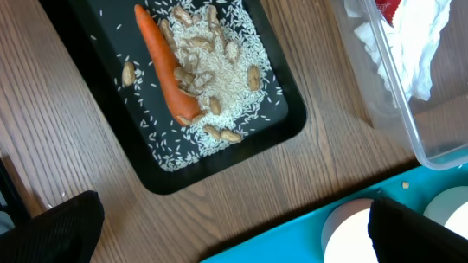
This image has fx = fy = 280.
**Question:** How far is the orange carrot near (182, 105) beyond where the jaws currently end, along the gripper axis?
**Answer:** About 0.203 meters

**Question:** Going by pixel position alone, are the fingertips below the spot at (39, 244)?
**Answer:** No

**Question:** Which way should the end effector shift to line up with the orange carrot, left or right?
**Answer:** Left

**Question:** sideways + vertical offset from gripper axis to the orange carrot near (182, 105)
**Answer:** 0.059 meters left and 0.059 meters down

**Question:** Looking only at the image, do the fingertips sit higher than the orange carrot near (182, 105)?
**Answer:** No

